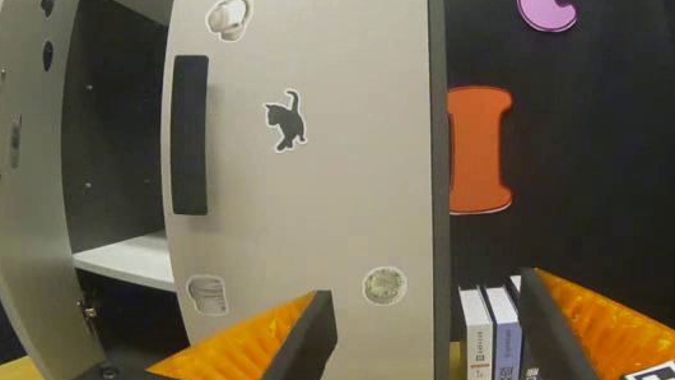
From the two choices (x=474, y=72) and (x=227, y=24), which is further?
(x=474, y=72)

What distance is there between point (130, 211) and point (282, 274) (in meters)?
0.409

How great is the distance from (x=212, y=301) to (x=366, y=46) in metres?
0.335

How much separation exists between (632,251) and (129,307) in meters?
1.029

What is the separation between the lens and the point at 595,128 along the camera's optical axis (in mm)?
729

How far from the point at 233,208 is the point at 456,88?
0.583m

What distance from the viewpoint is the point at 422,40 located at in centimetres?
35.3

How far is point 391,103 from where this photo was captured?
1.199ft

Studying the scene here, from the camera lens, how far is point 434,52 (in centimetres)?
35.4

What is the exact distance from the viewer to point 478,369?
53.9 centimetres

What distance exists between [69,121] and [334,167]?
41.0 cm

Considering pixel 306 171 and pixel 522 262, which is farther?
pixel 522 262

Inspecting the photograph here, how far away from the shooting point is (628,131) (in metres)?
0.709

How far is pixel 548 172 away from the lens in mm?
769

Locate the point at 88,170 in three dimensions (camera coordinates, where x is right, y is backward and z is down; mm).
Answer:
(-387, -545, -12)

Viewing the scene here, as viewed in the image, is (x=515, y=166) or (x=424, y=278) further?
(x=515, y=166)

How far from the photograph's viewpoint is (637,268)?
0.742 metres

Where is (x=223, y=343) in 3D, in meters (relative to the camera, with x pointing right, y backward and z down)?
(-0.037, -0.117, 0.056)

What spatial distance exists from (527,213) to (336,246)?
56.7 centimetres

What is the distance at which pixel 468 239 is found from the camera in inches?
32.78

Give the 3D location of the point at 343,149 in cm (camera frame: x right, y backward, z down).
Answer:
(0.5, -37.7, -4.2)
